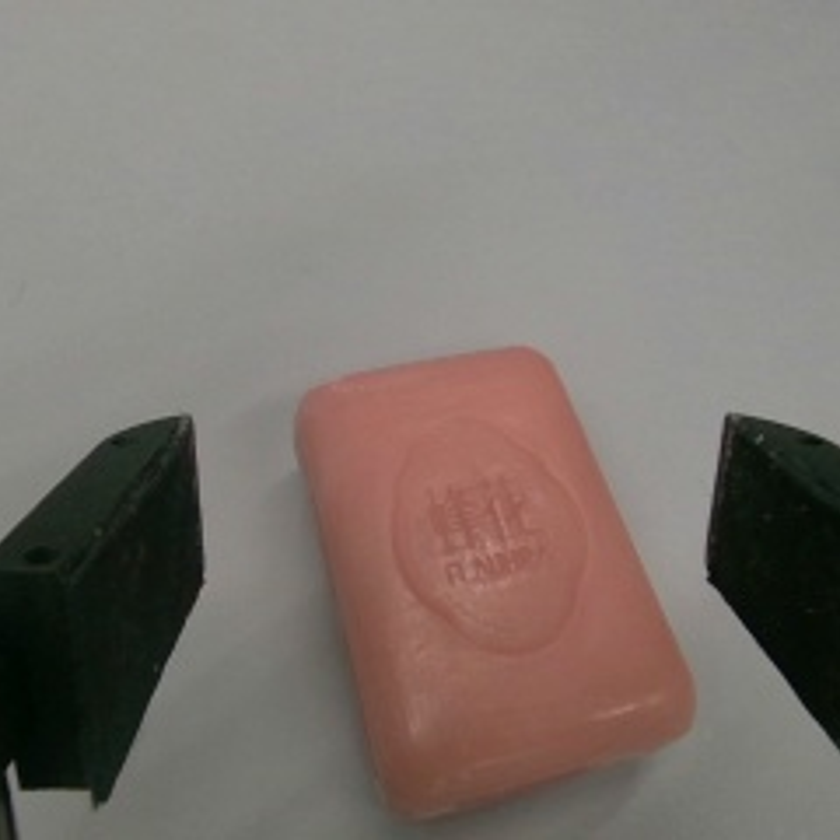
the pink soap bar at pixel x=523, y=680 breadth	5.0 cm
the pink soap bar at pixel x=523, y=680 length estimate	7.4 cm
the pink soap bar at pixel x=523, y=680 range from camera	11.6 cm
